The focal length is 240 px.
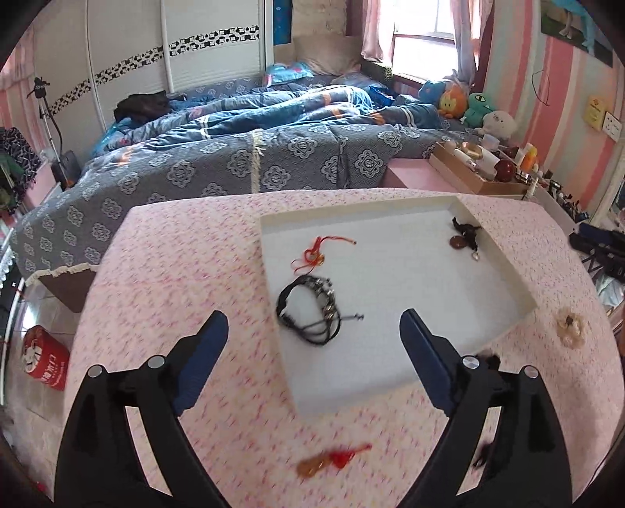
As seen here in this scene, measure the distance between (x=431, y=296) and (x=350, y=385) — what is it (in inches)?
5.78

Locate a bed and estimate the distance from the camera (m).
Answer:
(242, 156), 0.594 m

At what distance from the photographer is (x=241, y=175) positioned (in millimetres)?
625

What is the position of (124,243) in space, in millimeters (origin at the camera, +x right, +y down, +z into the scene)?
(-309, -9, 310)

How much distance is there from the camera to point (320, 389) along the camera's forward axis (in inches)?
7.74

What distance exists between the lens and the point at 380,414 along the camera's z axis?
7.07 inches

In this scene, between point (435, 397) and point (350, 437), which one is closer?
point (435, 397)

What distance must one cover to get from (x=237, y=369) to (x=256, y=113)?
1205mm

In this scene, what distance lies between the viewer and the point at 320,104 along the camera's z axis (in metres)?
1.108

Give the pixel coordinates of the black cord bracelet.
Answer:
[313, 313]

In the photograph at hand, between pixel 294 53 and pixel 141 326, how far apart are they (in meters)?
2.618

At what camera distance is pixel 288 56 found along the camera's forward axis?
1.846 m

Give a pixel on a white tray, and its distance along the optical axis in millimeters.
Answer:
[496, 270], 288 millimeters

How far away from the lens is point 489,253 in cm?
30.1

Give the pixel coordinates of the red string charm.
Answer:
(316,254)

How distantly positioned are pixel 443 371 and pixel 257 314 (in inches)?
8.31

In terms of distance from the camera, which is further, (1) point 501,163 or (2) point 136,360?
(1) point 501,163

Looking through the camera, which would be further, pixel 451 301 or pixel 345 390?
pixel 451 301

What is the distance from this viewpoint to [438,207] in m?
0.371

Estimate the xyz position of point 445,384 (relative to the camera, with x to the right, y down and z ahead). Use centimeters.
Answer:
(4.5, 4.6, 6.3)

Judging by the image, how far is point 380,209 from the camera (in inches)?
13.61
